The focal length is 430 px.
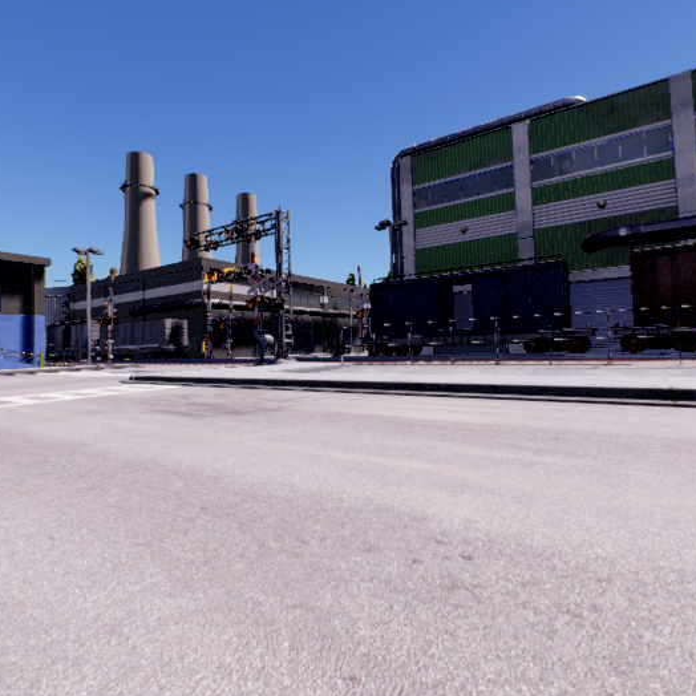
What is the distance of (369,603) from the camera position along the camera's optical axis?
2062 mm

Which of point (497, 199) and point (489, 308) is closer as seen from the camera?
point (489, 308)

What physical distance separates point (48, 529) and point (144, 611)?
1.47 m

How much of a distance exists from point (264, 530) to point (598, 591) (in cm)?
189

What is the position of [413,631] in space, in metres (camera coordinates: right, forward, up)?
(0.27, 1.87, -1.19)

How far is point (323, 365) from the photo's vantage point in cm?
2121

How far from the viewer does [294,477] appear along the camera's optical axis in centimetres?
402

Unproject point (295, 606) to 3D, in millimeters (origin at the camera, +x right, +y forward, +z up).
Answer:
(-251, 2044, -1201)

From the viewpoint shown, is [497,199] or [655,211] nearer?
[655,211]

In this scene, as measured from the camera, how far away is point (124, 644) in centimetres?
179

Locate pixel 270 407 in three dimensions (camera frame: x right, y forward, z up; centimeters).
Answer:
(-163, 880, -120)

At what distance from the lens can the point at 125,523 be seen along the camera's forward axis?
3.01m

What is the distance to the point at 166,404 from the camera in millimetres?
9691

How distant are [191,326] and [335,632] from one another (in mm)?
47174

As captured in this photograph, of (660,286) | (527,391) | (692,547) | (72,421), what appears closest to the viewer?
(692,547)

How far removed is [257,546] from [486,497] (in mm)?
1806

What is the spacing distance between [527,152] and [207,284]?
30.4 meters

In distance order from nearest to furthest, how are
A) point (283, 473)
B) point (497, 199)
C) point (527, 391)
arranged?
point (283, 473) → point (527, 391) → point (497, 199)

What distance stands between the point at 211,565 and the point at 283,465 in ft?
6.55

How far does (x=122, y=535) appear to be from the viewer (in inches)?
111

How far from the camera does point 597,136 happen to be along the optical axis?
25057 millimetres

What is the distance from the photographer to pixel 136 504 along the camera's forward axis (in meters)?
3.40
